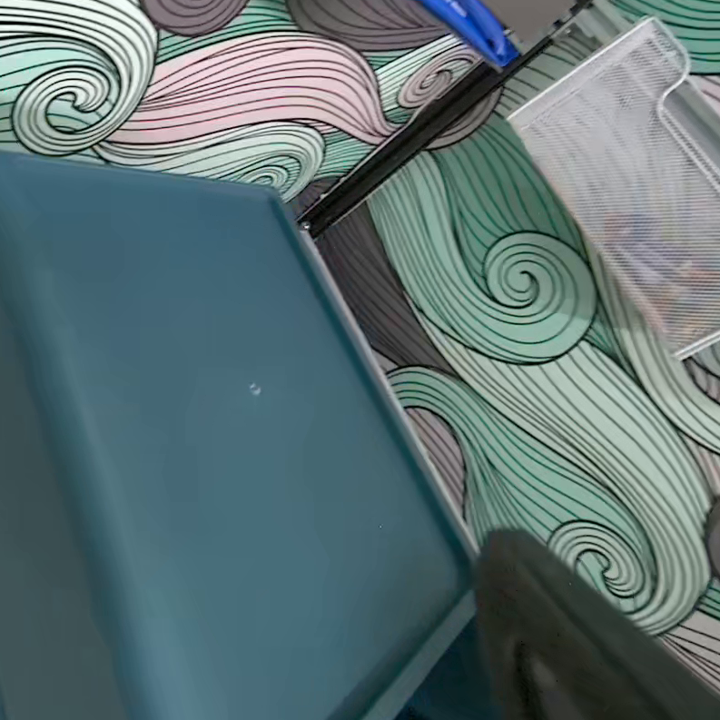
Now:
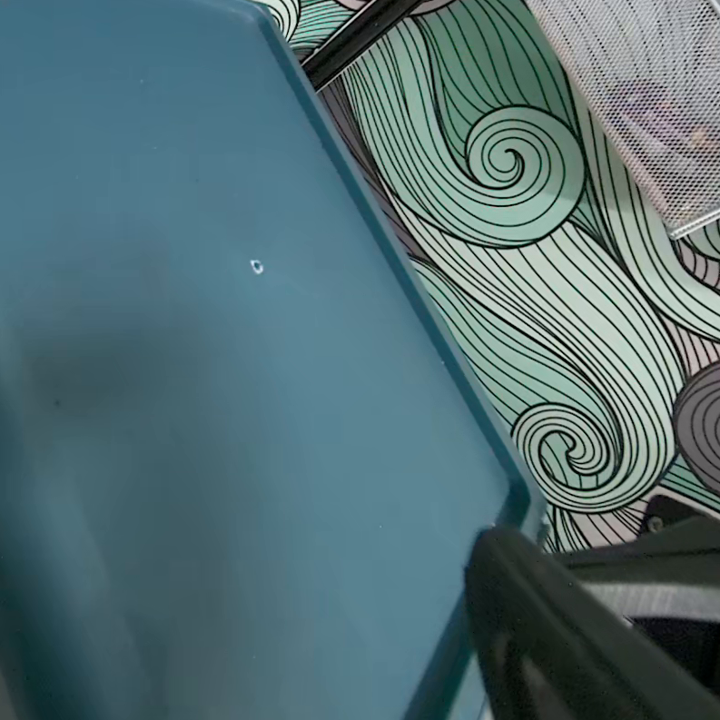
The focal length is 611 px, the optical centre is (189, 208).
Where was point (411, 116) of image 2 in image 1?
[432, 239]
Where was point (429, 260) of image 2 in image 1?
[454, 373]
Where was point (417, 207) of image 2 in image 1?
[441, 323]
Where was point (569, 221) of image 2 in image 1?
[585, 341]
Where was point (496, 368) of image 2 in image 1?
[525, 483]
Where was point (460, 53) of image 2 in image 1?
[473, 183]
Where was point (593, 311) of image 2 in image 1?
[615, 429]
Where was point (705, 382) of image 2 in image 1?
out of view
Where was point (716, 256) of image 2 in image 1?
out of view
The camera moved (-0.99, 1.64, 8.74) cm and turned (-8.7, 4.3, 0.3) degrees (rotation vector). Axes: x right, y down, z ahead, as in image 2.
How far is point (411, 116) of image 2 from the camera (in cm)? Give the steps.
Same point in image 1: (432, 239)
Lens distortion: small
Corrected for the turn = (432, 239) rotated by (8.7, -4.3, -0.3) degrees = (381, 145)
Parallax in x = 381 - 411 = -30 px
Pixels from centre = 381 - 189 = 192 px
Depth = (focal length * move right - pixels from centre * move ahead) / parallax = (611 * (-0.99) - 192 * 8.74) / (-30) = (-604.89 - 1678.08) / (-30) = -2282.97 / (-30) = 76.1 cm
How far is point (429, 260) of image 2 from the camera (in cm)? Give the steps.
Same point in image 1: (454, 373)
Lens distortion: small, but non-square pixels can throw off triangulation
Depth: about 75.0 cm
